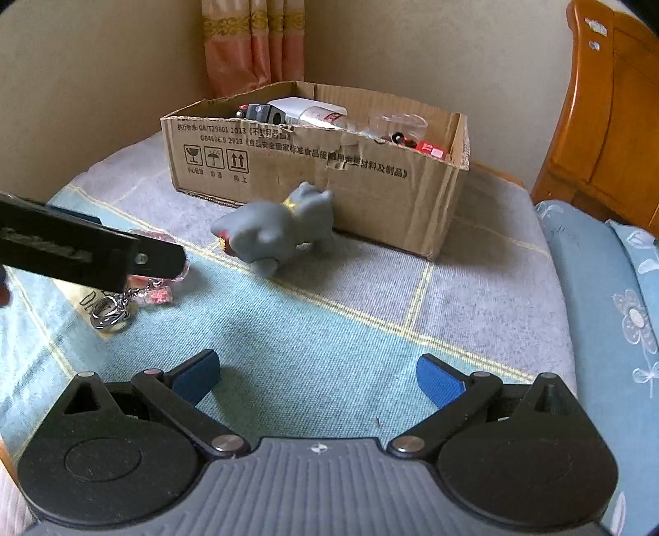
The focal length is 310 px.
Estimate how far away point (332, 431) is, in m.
0.133
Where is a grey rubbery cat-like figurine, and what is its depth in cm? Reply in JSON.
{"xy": [264, 233], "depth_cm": 16.9}
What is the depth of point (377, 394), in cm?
14.7
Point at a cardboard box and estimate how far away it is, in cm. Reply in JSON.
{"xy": [394, 194], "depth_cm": 19.2}
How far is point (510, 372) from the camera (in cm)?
15.7
